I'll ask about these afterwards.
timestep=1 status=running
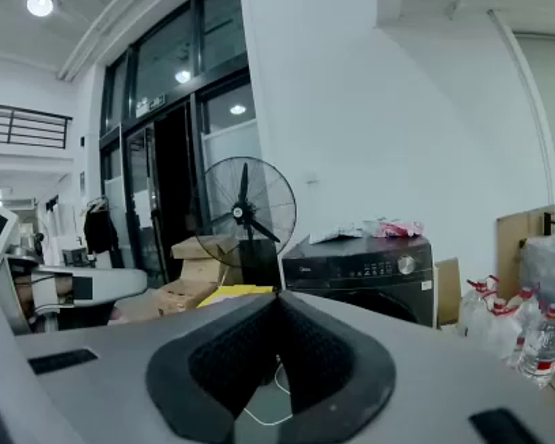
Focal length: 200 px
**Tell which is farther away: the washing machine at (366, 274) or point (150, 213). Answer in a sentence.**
The farther one is point (150, 213).

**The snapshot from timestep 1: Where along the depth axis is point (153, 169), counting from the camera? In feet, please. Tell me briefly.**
Estimated at 7.9 feet.

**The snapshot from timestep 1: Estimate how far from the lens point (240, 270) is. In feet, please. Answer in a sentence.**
I'd estimate 6.2 feet.

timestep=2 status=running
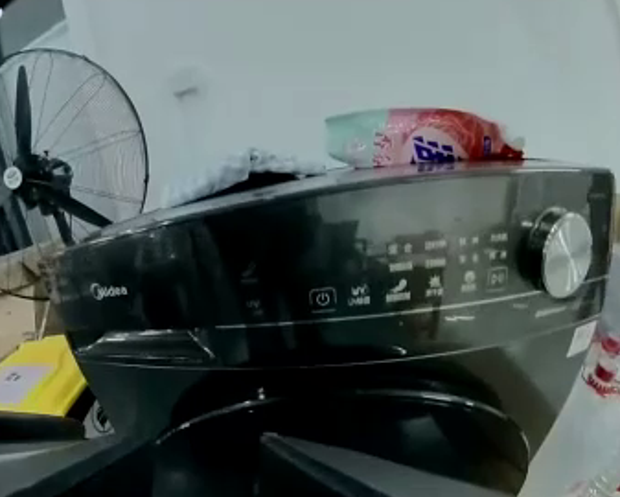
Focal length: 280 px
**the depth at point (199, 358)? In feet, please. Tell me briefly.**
0.7 feet or so.

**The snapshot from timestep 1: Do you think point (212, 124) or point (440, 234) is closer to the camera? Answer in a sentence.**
Point (440, 234) is nearer.

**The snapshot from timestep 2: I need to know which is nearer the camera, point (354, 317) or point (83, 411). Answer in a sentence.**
The closer one is point (354, 317).

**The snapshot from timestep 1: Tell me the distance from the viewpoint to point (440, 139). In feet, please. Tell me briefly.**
3.7 feet.

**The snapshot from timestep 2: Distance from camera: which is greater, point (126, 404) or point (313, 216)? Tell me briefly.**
Point (126, 404).

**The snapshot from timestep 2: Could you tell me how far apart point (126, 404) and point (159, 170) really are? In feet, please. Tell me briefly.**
About 2.7 feet, straight-line.

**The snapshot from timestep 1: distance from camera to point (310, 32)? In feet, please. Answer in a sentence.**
It's about 4.1 feet away.

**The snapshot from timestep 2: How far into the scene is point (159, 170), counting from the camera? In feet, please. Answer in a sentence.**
I'd estimate 2.8 feet.

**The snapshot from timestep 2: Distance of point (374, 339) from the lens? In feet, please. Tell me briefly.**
0.7 feet from the camera.

